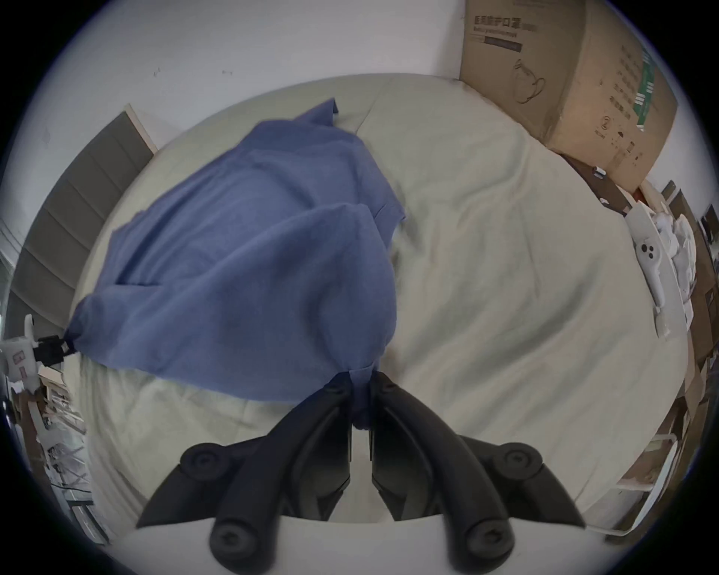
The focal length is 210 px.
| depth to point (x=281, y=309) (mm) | 163 |
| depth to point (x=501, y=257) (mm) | 167 |
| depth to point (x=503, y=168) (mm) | 221 |
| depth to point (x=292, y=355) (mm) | 148 |
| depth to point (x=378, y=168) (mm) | 218 |
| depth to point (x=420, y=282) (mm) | 165 |
